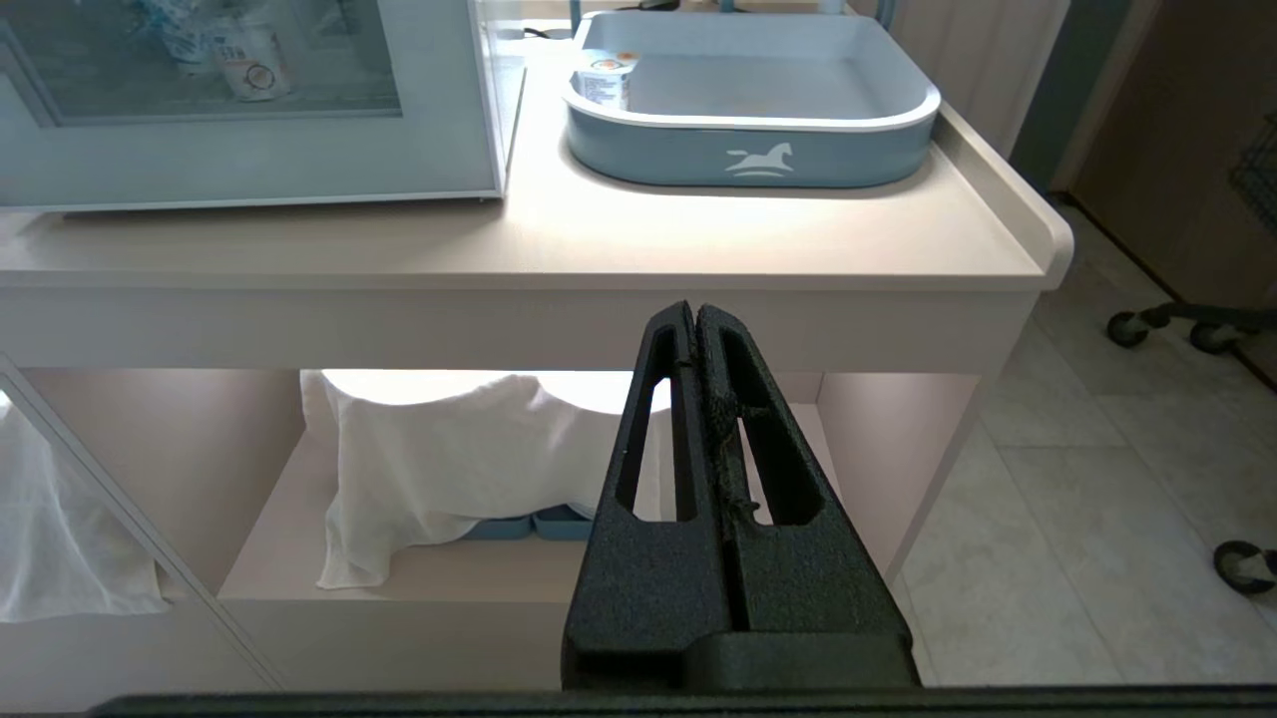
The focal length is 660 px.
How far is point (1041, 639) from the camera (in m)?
1.184
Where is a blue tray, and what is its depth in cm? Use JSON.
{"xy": [758, 139], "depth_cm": 53.2}
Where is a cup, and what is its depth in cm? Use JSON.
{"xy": [607, 80], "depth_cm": 59.0}
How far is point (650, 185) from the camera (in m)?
0.562
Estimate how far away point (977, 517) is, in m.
1.363
